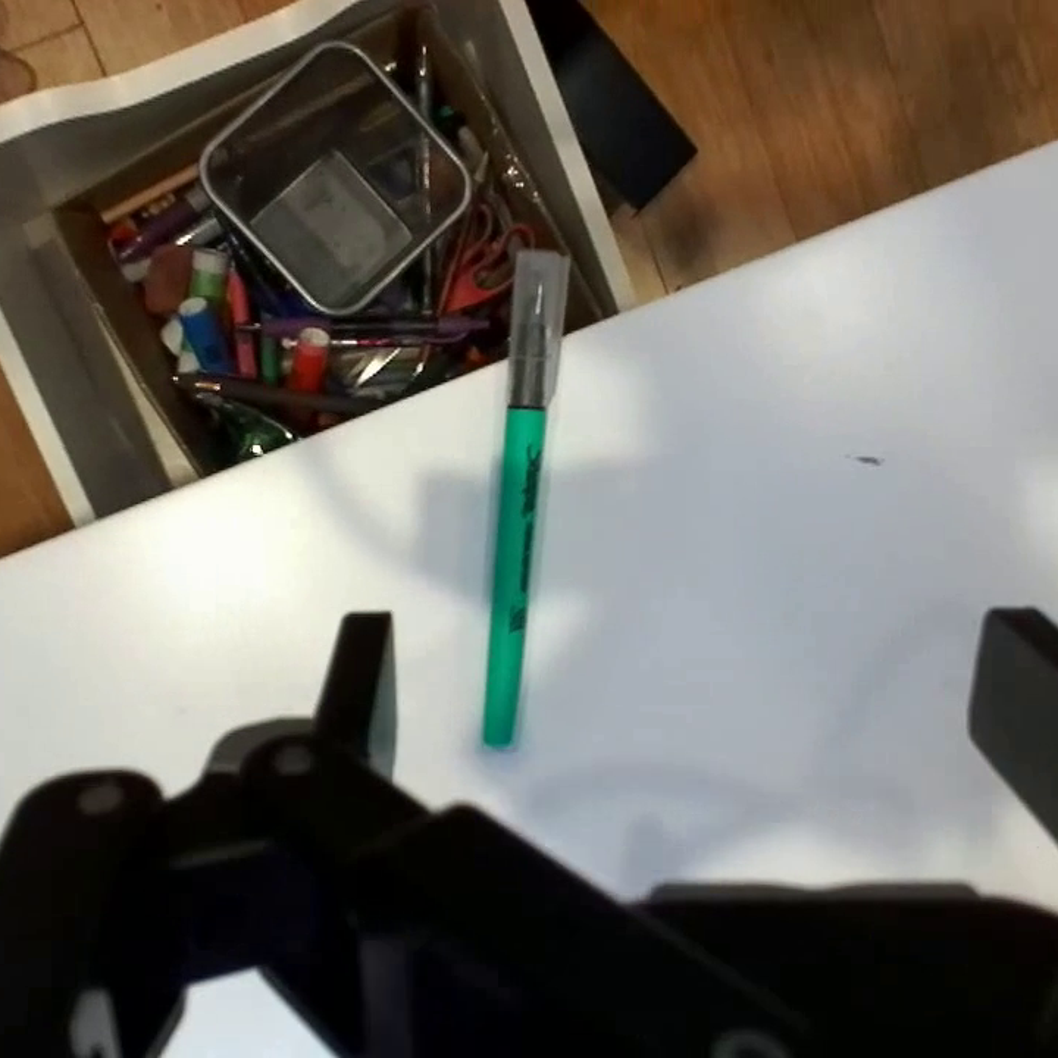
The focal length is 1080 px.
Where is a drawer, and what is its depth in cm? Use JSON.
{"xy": [8, 166], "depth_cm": 54.6}
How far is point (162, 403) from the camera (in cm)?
59.5
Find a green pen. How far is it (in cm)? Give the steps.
Pixel: (537, 332)
Endpoints: (504, 747), (542, 252)
Apparent size = √((542 - 504)² + (747 - 252)²) = 496 px
Physical size ≈ 13.4 cm
Depth = focal length · physical size / apparent size = 1080 · 13.4 / 496 = 29.2 cm
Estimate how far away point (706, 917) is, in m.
0.091
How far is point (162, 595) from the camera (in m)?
0.295
